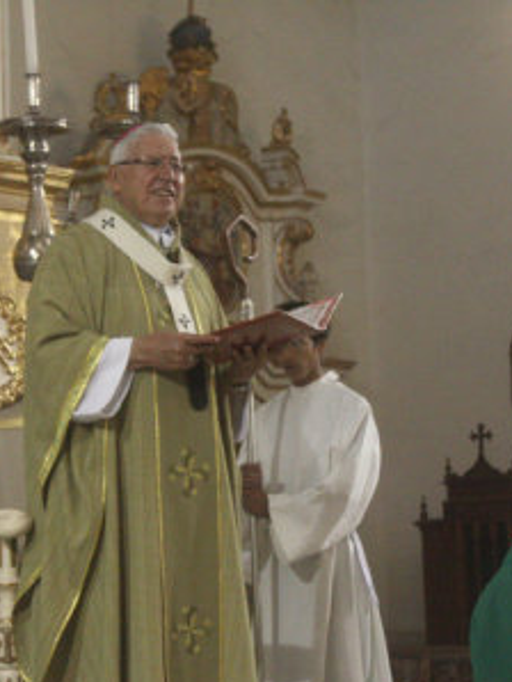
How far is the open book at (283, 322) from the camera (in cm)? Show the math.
Endpoints: (210, 336), (339, 304)
Actual size ≈ 30.8 cm
Apparent size = sqrt((339 - 210)^2 + (336 - 304)^2) = 133 px
Focal length ≈ 3780 px
Distance = focal length * actual size / apparent size = 3780 * 30.8 / 133 = 875.4 cm
